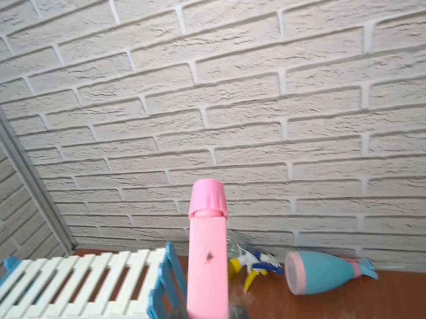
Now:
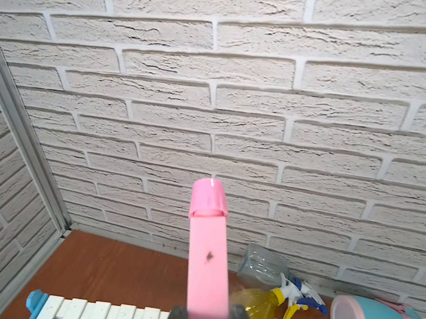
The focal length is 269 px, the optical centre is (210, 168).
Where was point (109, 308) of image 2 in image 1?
[62, 261]
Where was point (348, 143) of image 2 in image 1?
[249, 116]
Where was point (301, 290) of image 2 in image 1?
[260, 258]
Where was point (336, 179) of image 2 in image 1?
[254, 149]
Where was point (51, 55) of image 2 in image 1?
[35, 106]
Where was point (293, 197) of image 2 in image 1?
[229, 175]
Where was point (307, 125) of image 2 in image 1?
[215, 110]
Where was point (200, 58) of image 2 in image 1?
[127, 80]
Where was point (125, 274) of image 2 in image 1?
hidden
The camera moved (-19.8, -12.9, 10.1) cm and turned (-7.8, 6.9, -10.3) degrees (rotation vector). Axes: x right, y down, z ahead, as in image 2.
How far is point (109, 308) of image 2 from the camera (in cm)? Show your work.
Match in image 1: (62, 261)
Lens distortion: small, but non-square pixels can throw off triangulation
Depth ≈ 33.9 cm
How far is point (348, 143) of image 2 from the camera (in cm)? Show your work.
Match in image 1: (249, 116)
Lens distortion: small
Without the rotation = (249, 116) rotated by (7.8, -6.9, 10.3) degrees = (229, 83)
Disparity in x = 229 − 348 = -119 px
Pixels from centre = 229 − 210 = 19 px
Depth = (focal length × move right − pixels from centre × move ahead) / disparity = (269 × (-19.8) − 19 × 10.1) / (-119) = (-5326.2 − 191.9) / (-119) = -5518.1 / (-119) = 46.4 cm
